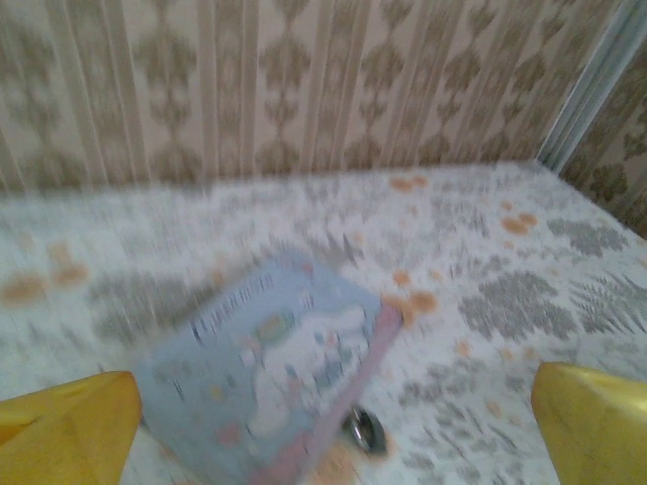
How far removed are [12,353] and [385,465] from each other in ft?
1.043

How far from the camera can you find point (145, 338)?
0.353 meters

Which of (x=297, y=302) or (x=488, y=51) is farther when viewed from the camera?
(x=488, y=51)

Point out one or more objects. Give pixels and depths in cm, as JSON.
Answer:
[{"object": "pale blue rectangular tin", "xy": [273, 374], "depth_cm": 26.6}, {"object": "thin metal shackle", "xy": [364, 429], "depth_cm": 29.7}]

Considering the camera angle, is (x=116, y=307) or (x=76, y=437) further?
(x=116, y=307)

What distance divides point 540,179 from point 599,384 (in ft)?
2.438

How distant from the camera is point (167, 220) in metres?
0.477

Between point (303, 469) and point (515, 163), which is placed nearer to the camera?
point (303, 469)

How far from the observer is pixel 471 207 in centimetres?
61.0

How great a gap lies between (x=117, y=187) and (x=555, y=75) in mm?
725

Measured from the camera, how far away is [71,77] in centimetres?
42.1

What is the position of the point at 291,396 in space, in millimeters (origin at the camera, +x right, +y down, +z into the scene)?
(-23, 100, 257)

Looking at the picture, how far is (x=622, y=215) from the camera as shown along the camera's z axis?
27.48 inches

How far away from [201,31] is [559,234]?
56.3 centimetres

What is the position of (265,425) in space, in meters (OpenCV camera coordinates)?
(-0.038, 0.112, 0.240)

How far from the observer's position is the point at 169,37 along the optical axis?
0.432 m

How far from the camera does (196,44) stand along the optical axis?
1.462 ft

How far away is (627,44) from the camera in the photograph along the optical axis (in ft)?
2.114
